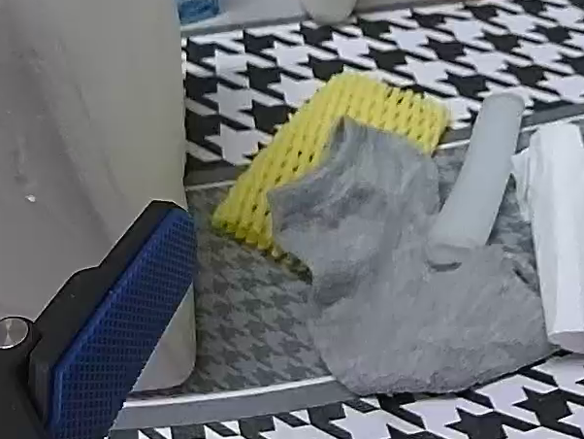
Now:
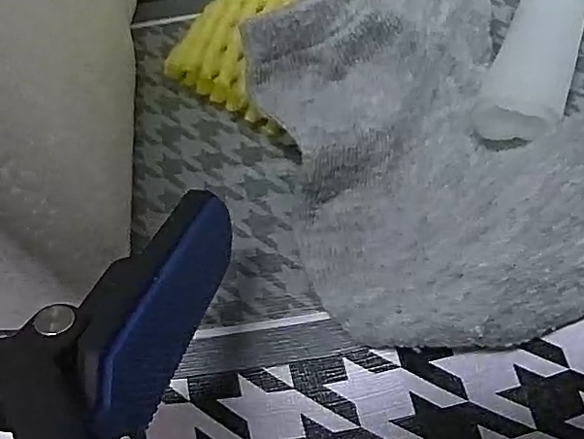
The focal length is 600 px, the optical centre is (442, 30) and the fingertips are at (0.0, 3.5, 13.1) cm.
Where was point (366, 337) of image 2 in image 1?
[357, 388]
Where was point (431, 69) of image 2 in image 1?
[397, 219]
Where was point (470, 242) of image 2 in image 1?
[422, 326]
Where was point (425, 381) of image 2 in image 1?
[396, 417]
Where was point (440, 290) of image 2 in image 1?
[404, 356]
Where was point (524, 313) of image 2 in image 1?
[458, 370]
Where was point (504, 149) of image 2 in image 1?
[447, 270]
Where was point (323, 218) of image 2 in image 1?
[327, 316]
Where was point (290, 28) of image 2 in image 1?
[301, 195]
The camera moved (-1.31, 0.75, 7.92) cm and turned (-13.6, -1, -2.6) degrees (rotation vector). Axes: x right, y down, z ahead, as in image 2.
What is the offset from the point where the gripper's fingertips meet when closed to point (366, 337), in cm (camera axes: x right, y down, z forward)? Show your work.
In image 1: (357, 388)
Lens distortion: too large to triangulate
Depth by eye ≈ 11.5 cm
Right of the camera ≈ -1.6 cm
Down from the camera ≈ 6.5 cm
From the fingertips = (right, down, depth) − fingertips = (-1.6, 6.5, 11.5) − (0.0, 3.5, 13.1) = (-1.6, 3.0, -1.6) cm
Between the fingers? no
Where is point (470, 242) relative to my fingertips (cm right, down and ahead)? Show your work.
In image 1: (422, 326)
Lens distortion: too large to triangulate
Depth by eye ≈ 12.5 cm
Right of the camera ≈ 0.6 cm
Down from the camera ≈ 4.6 cm
From the fingertips = (right, down, depth) − fingertips = (0.6, 4.6, 12.5) − (0.0, 3.5, 13.1) = (0.6, 1.1, -0.6) cm
Between the fingers? yes
